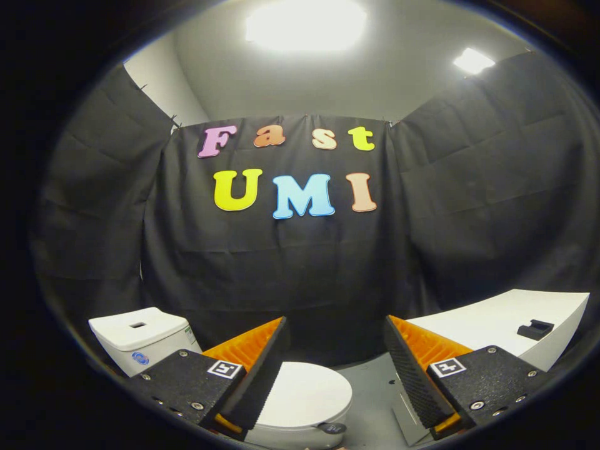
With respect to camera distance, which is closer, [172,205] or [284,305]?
[284,305]

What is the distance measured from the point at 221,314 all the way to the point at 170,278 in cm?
42.5

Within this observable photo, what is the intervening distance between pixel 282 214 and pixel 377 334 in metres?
1.073

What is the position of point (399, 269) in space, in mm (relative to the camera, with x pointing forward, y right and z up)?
(1156, 617, -321)

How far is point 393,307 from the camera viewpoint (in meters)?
1.128

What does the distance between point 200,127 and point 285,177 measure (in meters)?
1.094

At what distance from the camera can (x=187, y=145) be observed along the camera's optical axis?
56.02 inches

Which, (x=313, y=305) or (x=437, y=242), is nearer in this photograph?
(x=437, y=242)

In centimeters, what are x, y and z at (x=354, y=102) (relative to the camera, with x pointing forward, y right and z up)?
(244.9, 68.8, 209.6)

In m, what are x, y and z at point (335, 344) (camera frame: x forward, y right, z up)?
(1.037, 0.177, -0.830)

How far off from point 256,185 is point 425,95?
2.778 meters

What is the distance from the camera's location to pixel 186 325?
1.702ft

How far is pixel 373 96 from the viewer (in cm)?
226.2

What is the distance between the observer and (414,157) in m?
1.187

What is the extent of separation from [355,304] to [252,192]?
1.030 metres

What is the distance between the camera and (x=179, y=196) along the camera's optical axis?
1.257m

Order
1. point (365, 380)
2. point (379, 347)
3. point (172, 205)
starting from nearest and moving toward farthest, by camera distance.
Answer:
point (365, 380) → point (379, 347) → point (172, 205)

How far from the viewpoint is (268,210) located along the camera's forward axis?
1261 mm

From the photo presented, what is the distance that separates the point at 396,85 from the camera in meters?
1.957

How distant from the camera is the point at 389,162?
1388 mm

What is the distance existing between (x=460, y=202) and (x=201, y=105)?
406.5cm

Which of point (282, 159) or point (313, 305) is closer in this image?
point (313, 305)

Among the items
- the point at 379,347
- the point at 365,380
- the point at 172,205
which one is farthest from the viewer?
the point at 172,205
